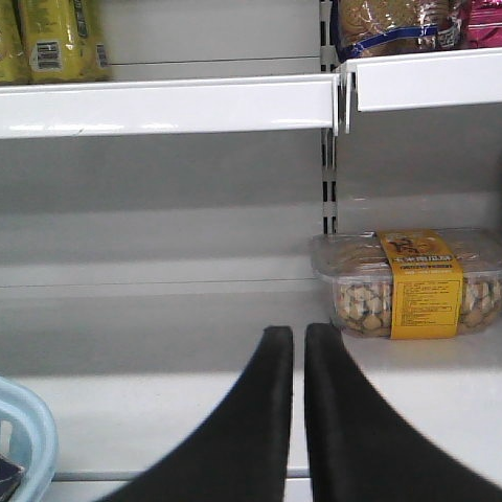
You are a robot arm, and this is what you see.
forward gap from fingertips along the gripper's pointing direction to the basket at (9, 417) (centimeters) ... 19.5
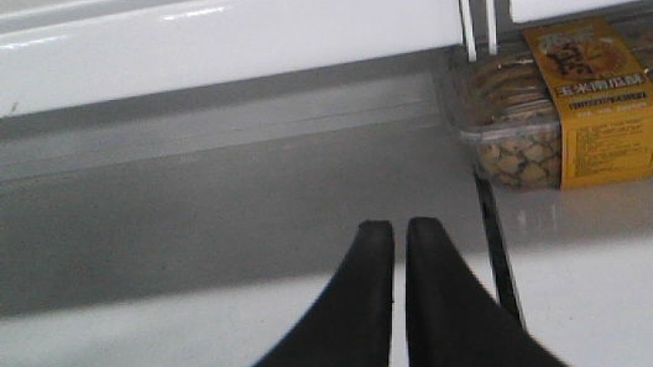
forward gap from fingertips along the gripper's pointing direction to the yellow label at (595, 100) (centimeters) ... 32.8
